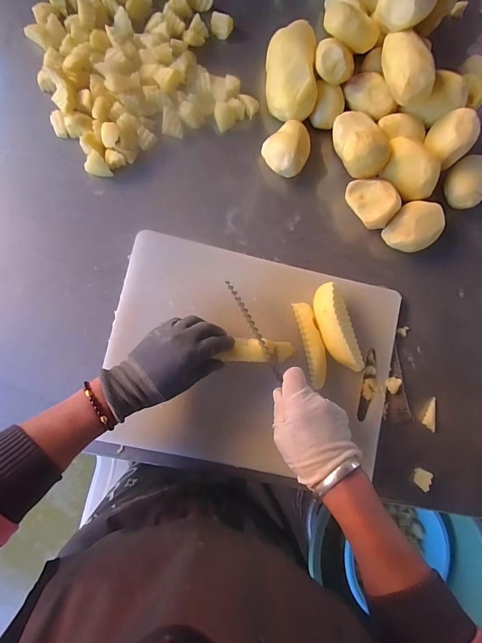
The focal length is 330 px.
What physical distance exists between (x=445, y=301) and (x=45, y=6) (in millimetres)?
710

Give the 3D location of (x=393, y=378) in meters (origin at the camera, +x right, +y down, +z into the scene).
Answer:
(0.210, 0.079, 0.454)

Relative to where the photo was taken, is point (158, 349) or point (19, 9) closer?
point (158, 349)

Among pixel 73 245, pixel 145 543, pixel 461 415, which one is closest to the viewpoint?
pixel 145 543

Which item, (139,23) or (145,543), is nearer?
(145,543)

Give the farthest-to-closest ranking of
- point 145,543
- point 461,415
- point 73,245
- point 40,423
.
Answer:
point 461,415
point 73,245
point 40,423
point 145,543

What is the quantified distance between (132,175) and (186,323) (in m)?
0.244

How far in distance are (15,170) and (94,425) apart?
1.206 ft

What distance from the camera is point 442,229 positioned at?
1.566 ft

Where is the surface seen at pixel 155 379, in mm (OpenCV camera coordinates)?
(-90, 61, 341)

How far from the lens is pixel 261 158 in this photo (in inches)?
19.37

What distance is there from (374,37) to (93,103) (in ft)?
1.323

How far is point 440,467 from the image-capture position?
1.525 ft

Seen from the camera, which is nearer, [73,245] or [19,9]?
[73,245]

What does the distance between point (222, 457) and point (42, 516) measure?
91.1cm

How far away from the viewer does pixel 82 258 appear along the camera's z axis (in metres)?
0.434

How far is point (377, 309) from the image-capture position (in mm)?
464

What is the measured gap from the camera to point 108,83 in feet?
1.467

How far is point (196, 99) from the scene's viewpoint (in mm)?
468

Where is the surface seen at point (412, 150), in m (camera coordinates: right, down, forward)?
(0.232, -0.231, 0.454)

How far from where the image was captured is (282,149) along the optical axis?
457mm

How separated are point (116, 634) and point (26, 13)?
740 mm

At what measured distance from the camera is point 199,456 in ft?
1.394
